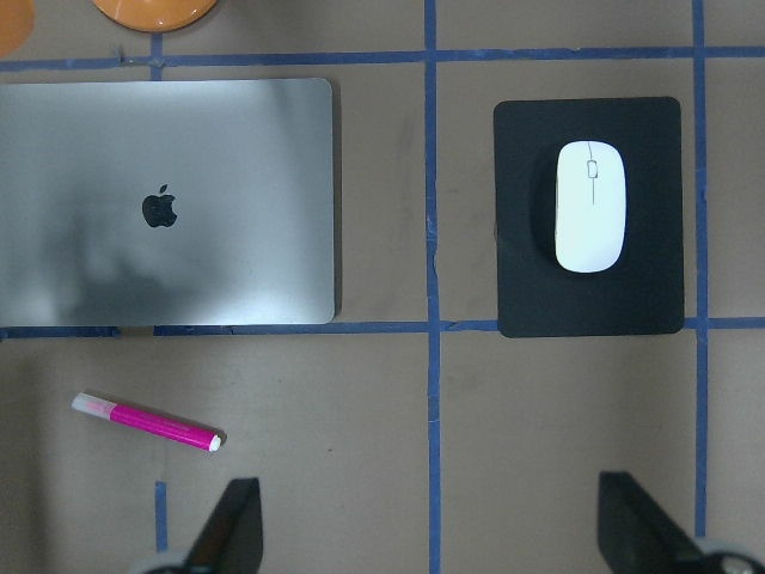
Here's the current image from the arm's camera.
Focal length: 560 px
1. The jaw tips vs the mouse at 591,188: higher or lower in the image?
Lower.
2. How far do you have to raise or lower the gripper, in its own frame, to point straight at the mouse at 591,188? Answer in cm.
Up: 10.6 centimeters.
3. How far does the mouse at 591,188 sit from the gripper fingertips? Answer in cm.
37.3 centimeters.
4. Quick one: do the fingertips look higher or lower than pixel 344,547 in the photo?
Higher.
